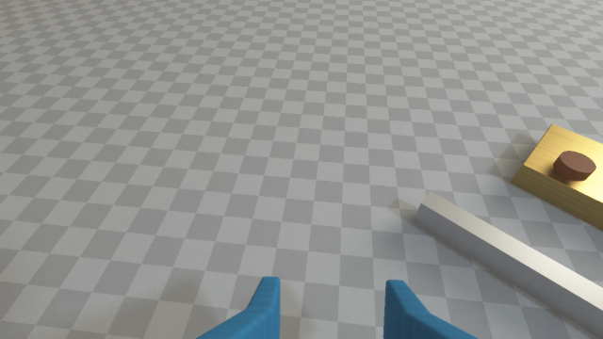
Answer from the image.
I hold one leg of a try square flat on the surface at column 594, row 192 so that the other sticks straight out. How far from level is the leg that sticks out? Around 89 deg
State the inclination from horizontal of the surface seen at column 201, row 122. Around 0 deg
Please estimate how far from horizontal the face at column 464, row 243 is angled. Around 90 deg
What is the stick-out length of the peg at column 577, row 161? Around 8 mm
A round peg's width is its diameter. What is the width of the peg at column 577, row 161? Around 19 mm
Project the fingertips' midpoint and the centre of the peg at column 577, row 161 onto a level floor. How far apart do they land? Around 184 mm
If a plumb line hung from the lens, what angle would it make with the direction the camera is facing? Around 43 deg
